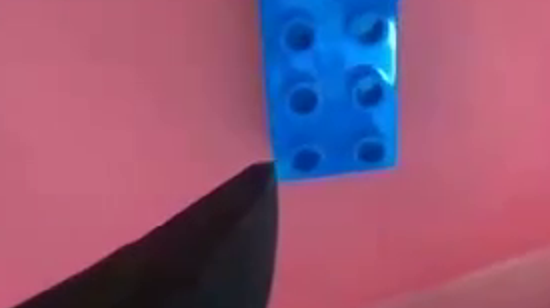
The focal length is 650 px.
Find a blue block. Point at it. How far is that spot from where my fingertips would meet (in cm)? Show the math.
Where the fingertips would meet: pixel (422, 186), depth: about 10.9 cm
Blue block: pixel (327, 43), depth: about 15.8 cm
Forward = object depth - fingertip depth = 15.8 - 10.9 = 4.9 cm
Right of the fingertips: about -1.8 cm
Down from the fingertips: about -2.7 cm
Distance = sqrt(forward^2 + right^2 + down^2) = sqrt(4.9^2 + (-1.8)^2 + (-2.7)^2) = 5.9 cm
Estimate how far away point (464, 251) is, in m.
0.21
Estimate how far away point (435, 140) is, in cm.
19.3
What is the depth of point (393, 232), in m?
0.20
